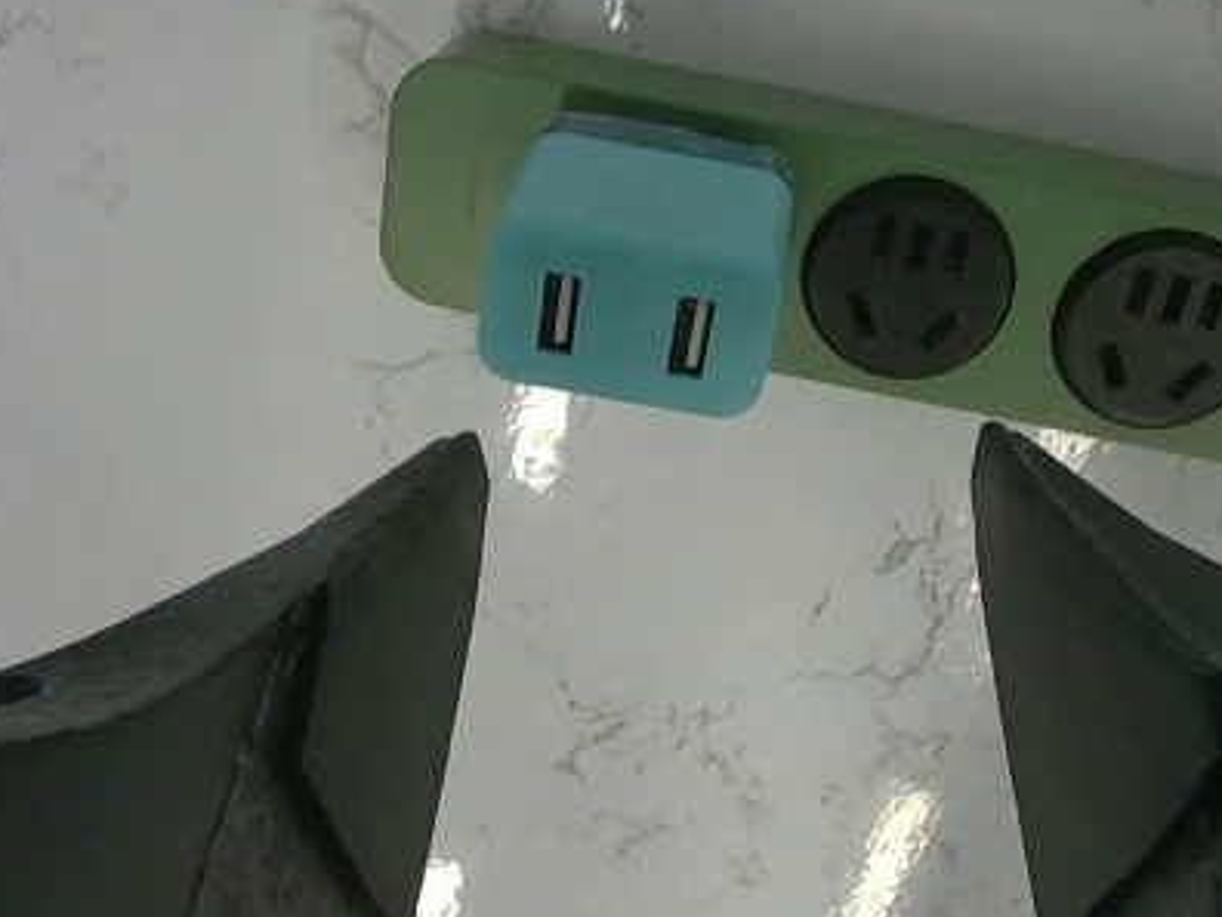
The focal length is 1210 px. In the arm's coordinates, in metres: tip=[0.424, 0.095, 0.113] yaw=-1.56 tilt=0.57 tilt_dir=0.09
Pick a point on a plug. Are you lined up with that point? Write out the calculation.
Plug: pixel (643, 236)
Going straight down, the gripper lands at: (735, 403)
Error right in the picture ≈ -0.013 m
Error up in the picture ≈ 0.024 m
Picture right, in the arm's axes = (cos(yaw), sin(yaw)) = (cos(-1.56), sin(-1.56)) = (0.011, -1.000)
Picture up, in the arm's axes = (-sin(yaw), cos(yaw)) = (1.000, 0.011)
Move = error right × picture right + error up × picture up = -0.013 × (0.011, -1.000) + 0.024 × (1.000, 0.011) = (0.024, 0.013) m
Goal = tip + move = (0.424, 0.095) + (0.024, 0.013) = (0.448, 0.108) m
Distance to move = √(0.024² + 0.013²) = 0.027 m
Lined up (within 0.02 m)? 0.027 ≥ 0.02, so no
